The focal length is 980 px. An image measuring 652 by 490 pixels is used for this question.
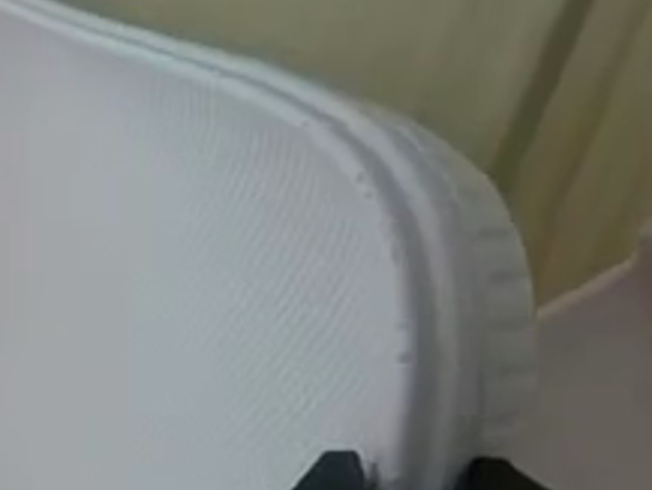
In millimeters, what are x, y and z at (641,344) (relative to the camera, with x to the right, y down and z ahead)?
(77, 24, 235)

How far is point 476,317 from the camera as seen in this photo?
4.36 inches

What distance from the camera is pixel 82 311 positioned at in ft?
0.460

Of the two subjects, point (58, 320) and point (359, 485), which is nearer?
point (359, 485)

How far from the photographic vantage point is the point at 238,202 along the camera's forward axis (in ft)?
0.418

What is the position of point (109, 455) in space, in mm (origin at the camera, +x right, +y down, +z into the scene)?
(-31, 30, 135)

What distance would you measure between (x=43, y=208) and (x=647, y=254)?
0.447 feet

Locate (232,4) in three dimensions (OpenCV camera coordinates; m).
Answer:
(-0.016, -0.041, 0.170)

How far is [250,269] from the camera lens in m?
0.125

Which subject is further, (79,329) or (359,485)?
(79,329)

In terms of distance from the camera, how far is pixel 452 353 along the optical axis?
108mm

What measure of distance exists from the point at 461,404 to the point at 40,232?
0.237ft

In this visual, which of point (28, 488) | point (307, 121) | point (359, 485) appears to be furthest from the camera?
point (28, 488)

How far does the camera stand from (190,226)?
132mm

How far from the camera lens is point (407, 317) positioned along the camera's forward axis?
10.9cm

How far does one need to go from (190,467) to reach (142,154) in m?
0.044

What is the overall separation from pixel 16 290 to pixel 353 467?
2.78 inches

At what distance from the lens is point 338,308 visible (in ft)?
0.386

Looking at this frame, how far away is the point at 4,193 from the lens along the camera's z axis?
0.492 feet

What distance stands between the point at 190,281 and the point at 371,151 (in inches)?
1.22

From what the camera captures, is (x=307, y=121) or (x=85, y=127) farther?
(x=85, y=127)

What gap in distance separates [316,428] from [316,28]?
0.072 metres

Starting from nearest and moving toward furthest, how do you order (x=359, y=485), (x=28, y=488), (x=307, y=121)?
(x=359, y=485) → (x=307, y=121) → (x=28, y=488)
